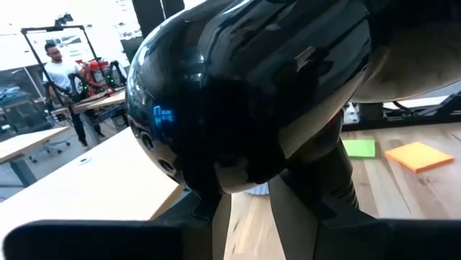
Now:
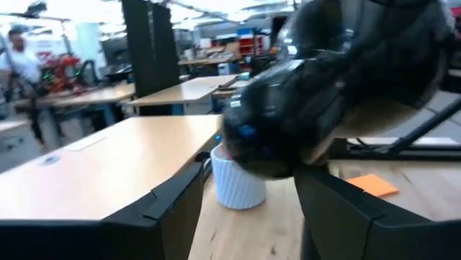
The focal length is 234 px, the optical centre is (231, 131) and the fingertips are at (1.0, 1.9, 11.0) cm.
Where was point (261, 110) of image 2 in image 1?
[179, 70]
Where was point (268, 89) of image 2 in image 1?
[196, 30]
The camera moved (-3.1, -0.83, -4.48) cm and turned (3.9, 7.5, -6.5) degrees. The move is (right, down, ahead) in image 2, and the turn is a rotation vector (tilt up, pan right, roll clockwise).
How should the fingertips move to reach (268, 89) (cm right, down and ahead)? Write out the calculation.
In image 1: (196, 30)
Lens distortion: small
Without the rotation = (196, 30) rotated by (-3.9, -7.5, 6.5) degrees = (176, 41)
Shift in x = 176 − 268 = -92 px
Pixels from centre = 176 − 231 = -55 px
Depth = (focal length × move right − pixels from centre × move ahead) ÷ shift = (234 × (-3.1) − (-55) × (-4.48)) ÷ (-92) = (-725.4 − 246.4) ÷ (-92) = -971.8 ÷ (-92) = 10.6 cm
Right of the camera = (x − centre x) × depth ÷ focal length = (268 − 231) × 10.6 ÷ 234 = 1.7 cm
Down from the camera = (y − centre y) × depth ÷ focal length = (89 − 131) × 10.6 ÷ 234 = -1.9 cm
Offset = (right, down, depth) − fingertips = (1.7, -1.9, 10.6) − (1.0, 1.9, 11.0) = (0.7, -3.8, -0.4) cm
Between the fingers? no
